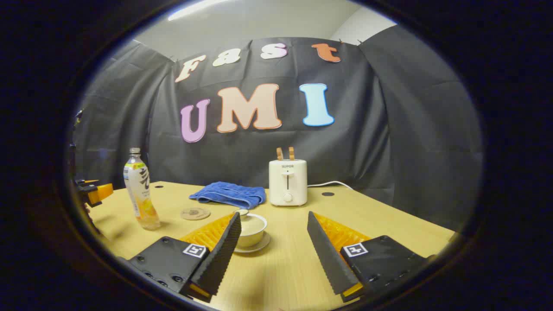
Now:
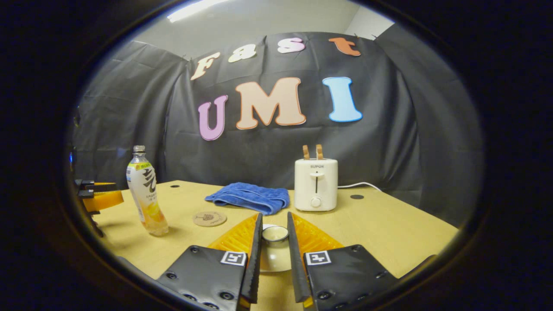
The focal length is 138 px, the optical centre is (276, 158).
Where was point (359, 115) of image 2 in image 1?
[331, 119]
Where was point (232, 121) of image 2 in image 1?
[213, 124]
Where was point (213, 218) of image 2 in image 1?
[198, 213]
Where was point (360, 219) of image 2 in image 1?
[329, 212]
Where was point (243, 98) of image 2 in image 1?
[224, 103]
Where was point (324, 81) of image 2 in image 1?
[300, 87]
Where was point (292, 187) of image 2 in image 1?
[267, 185]
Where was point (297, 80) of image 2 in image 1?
[276, 86]
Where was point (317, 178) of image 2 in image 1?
[288, 176]
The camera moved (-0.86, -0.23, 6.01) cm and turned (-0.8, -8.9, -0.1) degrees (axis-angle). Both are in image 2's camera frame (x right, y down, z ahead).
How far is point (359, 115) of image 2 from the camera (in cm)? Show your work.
Same point in image 1: (331, 119)
Lens distortion: too large to triangulate
Estimated depth ≈ 59.7 cm
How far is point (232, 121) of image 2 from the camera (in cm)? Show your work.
Same point in image 1: (213, 124)
Lens distortion: too large to triangulate
Estimated depth ≈ 79.5 cm
